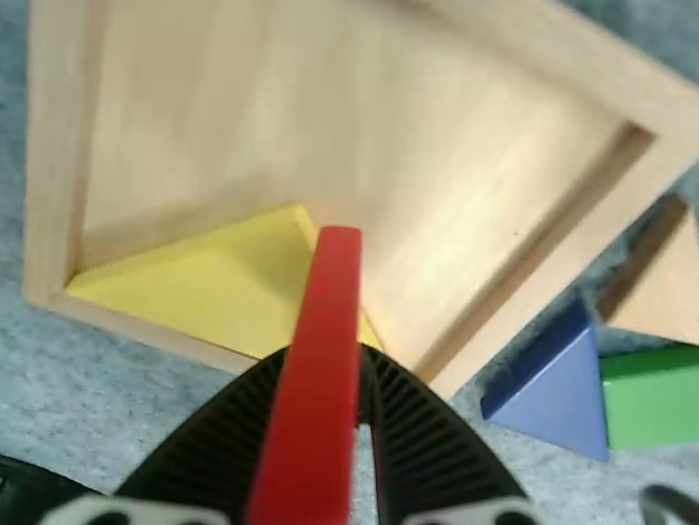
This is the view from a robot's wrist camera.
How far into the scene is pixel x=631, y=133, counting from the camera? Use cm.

9.8

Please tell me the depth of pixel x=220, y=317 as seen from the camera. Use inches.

5.3

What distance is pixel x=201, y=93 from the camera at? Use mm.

105

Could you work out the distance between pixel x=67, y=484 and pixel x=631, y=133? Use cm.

24.8

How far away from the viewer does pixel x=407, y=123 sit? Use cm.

10.5

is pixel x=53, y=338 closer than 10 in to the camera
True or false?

true

